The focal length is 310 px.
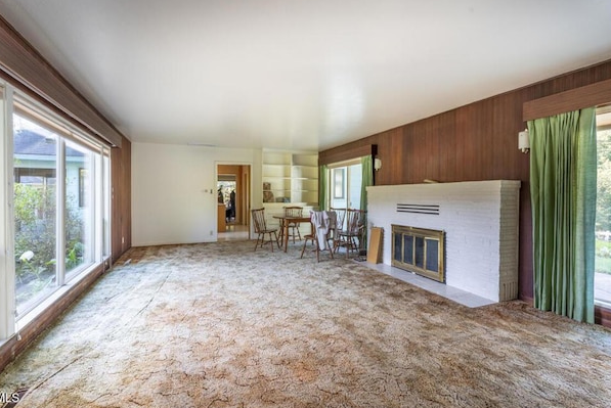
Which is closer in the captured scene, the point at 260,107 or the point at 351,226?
the point at 260,107

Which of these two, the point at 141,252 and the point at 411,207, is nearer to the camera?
the point at 411,207

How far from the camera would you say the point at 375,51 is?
7.91 ft

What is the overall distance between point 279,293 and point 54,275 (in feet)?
7.78

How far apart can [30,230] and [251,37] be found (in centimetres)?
251

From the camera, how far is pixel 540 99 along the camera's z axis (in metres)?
3.04

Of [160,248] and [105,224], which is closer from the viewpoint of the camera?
[105,224]

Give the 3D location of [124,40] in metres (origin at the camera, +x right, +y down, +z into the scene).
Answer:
(-1.34, -1.21, 2.22)

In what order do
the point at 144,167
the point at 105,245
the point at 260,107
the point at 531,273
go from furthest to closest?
the point at 144,167, the point at 105,245, the point at 260,107, the point at 531,273

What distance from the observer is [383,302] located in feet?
10.8

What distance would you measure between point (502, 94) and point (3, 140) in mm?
4607

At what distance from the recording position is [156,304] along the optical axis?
10.5 ft

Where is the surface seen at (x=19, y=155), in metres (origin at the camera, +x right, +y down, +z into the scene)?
(-2.30, -0.39, 2.42)

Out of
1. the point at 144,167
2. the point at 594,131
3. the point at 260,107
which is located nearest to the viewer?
the point at 594,131

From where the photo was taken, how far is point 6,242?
2.10 metres

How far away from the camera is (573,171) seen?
9.27 ft

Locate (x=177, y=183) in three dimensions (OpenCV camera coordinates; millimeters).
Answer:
(-2965, -478, 7027)

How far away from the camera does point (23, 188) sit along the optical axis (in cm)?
250

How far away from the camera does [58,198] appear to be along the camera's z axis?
10.4 ft

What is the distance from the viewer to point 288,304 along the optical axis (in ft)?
10.5

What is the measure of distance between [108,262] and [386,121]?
190 inches

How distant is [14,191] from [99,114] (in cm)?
232

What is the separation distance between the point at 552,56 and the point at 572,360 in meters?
2.35
